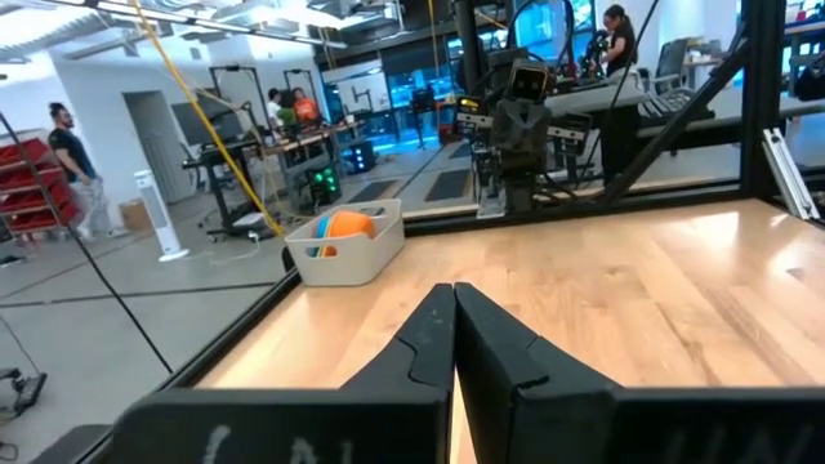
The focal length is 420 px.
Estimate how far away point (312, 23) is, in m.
5.276
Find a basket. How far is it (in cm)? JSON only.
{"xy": [348, 270], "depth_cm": 62.6}
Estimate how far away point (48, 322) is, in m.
3.143
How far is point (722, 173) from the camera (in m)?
0.735
